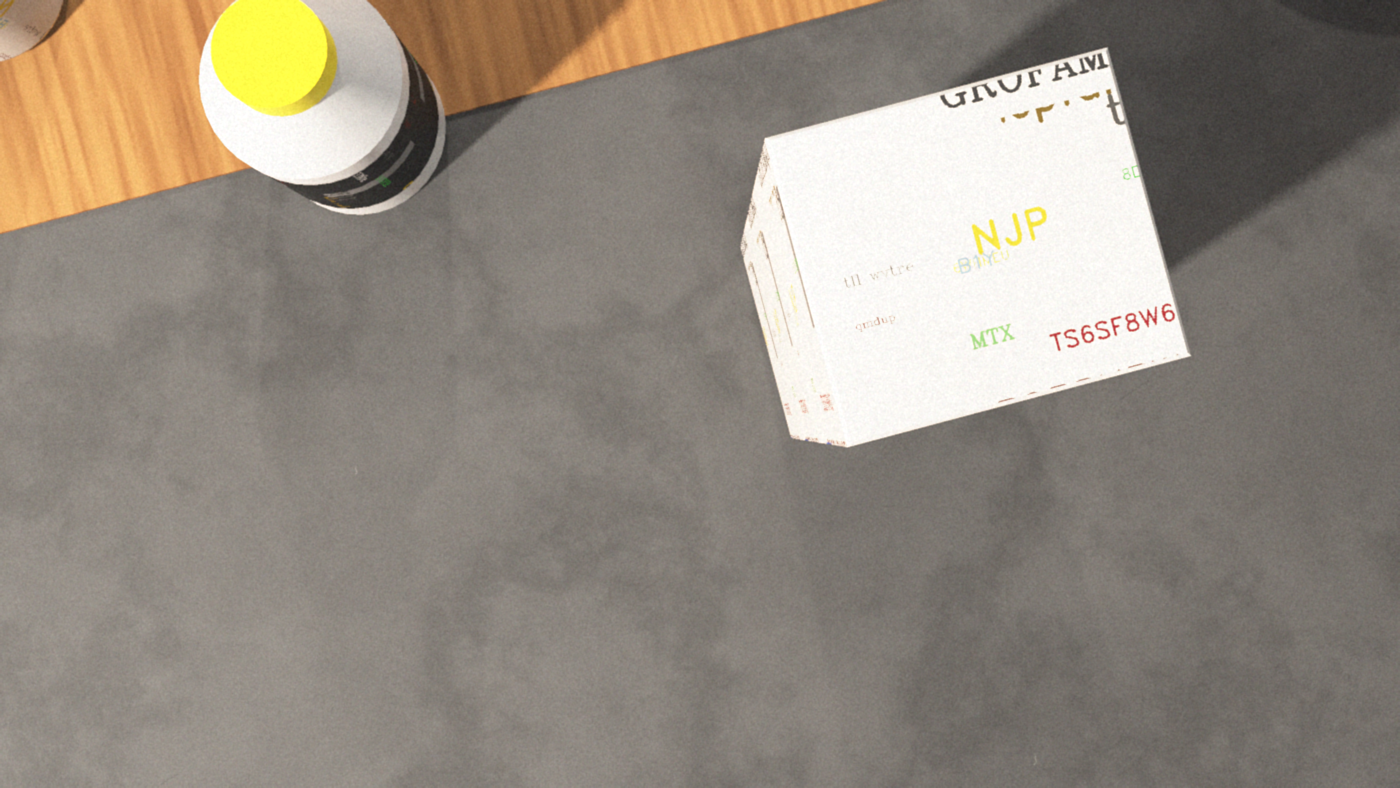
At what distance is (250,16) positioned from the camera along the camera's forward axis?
1.443ft

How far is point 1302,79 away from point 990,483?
167 millimetres

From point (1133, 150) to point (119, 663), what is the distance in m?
0.373

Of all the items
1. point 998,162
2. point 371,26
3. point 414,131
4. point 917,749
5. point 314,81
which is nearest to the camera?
point 998,162

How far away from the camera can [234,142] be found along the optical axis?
1.545 ft

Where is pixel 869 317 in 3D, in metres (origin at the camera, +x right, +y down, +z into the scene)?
(0.034, -0.015, 0.343)

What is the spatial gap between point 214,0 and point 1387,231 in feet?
1.278

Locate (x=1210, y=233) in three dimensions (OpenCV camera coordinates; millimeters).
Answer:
(166, -52, 557)

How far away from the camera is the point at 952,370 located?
0.343 meters

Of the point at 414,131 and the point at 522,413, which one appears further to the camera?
the point at 522,413

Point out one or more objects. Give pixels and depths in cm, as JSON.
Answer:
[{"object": "box", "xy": [957, 254], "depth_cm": 34.3}]

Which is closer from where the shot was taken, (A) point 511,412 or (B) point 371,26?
(B) point 371,26

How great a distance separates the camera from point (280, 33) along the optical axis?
44.0 cm

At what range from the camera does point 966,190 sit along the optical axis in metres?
0.343

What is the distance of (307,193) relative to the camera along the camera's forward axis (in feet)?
1.672

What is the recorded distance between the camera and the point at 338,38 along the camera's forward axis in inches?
17.98

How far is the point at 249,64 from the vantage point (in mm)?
440

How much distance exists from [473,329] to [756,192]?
171 mm
